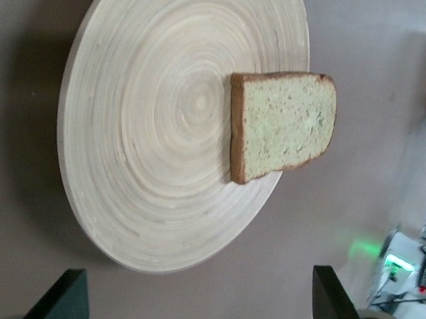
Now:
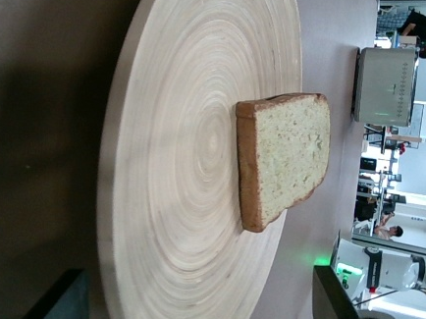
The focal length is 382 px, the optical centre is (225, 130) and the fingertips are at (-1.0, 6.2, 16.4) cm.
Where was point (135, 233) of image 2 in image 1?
[101, 151]
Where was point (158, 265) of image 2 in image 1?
[127, 181]
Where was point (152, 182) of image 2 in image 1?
[127, 121]
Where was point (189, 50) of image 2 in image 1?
[171, 26]
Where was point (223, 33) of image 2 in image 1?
[213, 14]
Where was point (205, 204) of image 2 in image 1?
[188, 150]
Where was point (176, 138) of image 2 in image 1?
[156, 93]
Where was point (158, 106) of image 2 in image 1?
[134, 66]
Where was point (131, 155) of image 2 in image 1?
[97, 96]
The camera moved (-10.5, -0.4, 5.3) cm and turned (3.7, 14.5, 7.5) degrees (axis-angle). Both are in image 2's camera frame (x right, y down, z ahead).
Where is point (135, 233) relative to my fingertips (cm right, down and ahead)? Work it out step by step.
Match in image 1: (101, 151)
Lens distortion: small
Without the rotation = (101, 151) rotated by (-3.7, -14.5, -7.5) degrees = (-13, 205)
Parallax in x = -13 − 135 = -148 px
Pixels from centre = -13 − 225 = -238 px
Depth = (focal length × move right − pixels from centre × move ahead) / parallax = (382 × (-10.5) − (-238) × 5.3) / (-148) = (-4011 − (-1261.4)) / (-148) = -2749.6 / (-148) = 18.6 cm
Right of the camera = (x − centre x) × depth / focal length = (135 − 225) × 18.6 / 382 = -4.4 cm
Down from the camera = (y − centre y) × depth / focal length = (233 − 130) × 18.6 / 382 = 5.0 cm
From the fingertips = (right, down, depth) − fingertips = (-4.4, 5.0, 18.6) − (-1.0, 6.2, 16.4) = (-3.4, -1.2, 2.2) cm
Between the fingers? no
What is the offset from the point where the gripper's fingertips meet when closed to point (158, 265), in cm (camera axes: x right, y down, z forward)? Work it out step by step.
Match in image 1: (127, 181)
Lens distortion: small
Without the rotation = (127, 181) rotated by (-3.7, -14.5, -7.5) degrees = (23, 234)
Parallax in x = 23 − 158 = -135 px
Pixels from centre = 23 − 225 = -202 px
Depth = (focal length × move right − pixels from centre × move ahead) / parallax = (382 × (-10.5) − (-202) × 5.3) / (-135) = (-4011 − (-1070.6)) / (-135) = -2940.4 / (-135) = 21.8 cm
Right of the camera = (x − centre x) × depth / focal length = (158 − 225) × 21.8 / 382 = -3.8 cm
Down from the camera = (y − centre y) × depth / focal length = (265 − 130) × 21.8 / 382 = 7.7 cm
From the fingertips = (right, down, depth) − fingertips = (-3.8, 7.7, 21.8) − (-1.0, 6.2, 16.4) = (-2.8, 1.5, 5.4) cm
Between the fingers? no
